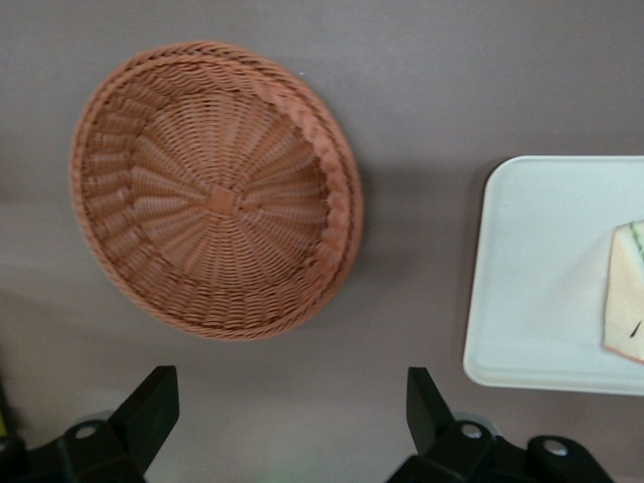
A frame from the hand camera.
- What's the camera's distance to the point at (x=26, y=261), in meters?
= 0.491
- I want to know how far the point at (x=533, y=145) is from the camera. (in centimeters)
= 37.1
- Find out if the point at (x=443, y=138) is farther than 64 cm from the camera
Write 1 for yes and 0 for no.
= 0
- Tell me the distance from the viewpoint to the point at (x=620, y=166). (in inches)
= 14.4
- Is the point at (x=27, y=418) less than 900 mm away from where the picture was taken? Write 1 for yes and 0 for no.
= 1
